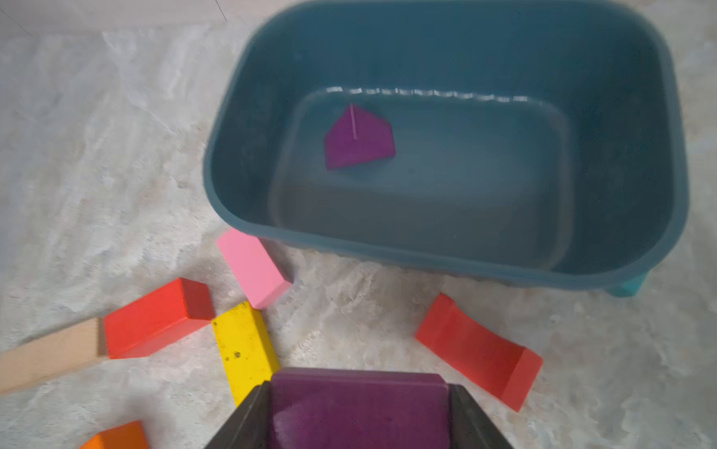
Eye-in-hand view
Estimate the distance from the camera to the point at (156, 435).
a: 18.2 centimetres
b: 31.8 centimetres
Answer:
a
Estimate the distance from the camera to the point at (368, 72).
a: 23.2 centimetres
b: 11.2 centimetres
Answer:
a
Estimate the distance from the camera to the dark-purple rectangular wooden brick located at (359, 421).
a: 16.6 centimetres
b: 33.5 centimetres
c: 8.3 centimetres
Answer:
c
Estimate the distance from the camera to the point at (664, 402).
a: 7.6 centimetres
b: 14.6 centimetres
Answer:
b
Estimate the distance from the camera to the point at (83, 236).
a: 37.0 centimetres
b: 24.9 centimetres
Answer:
b
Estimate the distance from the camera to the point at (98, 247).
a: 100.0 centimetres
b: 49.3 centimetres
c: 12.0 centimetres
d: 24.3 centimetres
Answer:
d
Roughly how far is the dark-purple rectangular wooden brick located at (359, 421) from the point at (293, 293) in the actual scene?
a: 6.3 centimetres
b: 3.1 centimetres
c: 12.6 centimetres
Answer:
c
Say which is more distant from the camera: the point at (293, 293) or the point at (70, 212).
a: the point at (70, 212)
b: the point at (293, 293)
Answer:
a
